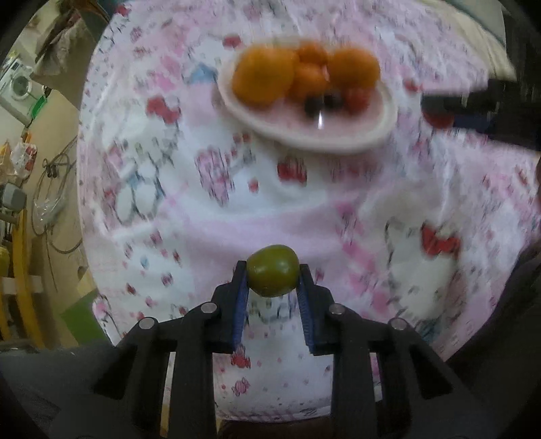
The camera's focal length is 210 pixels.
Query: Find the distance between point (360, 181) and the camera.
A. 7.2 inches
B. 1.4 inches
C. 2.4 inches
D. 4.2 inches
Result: A
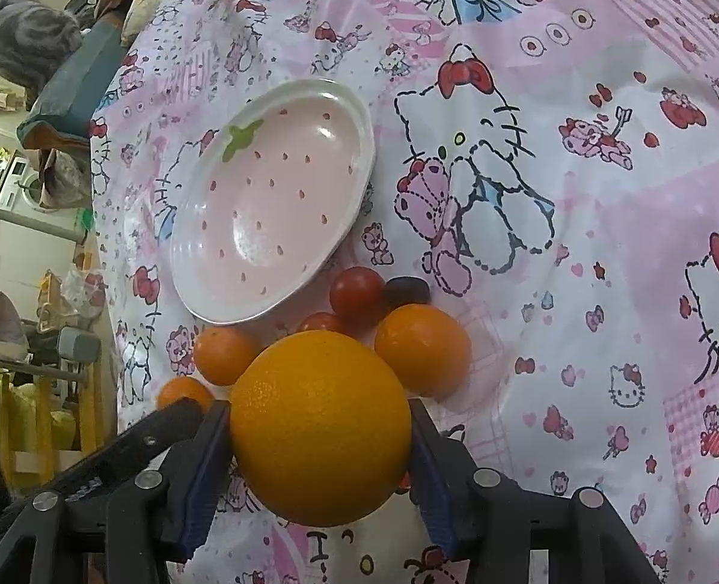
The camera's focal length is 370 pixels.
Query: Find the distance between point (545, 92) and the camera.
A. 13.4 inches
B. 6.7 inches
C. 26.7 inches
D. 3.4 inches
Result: B
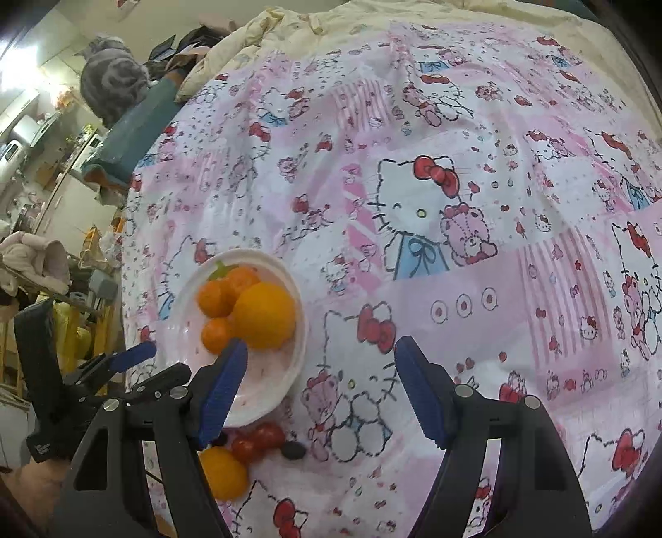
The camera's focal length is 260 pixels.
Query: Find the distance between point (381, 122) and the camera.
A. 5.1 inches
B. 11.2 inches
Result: B
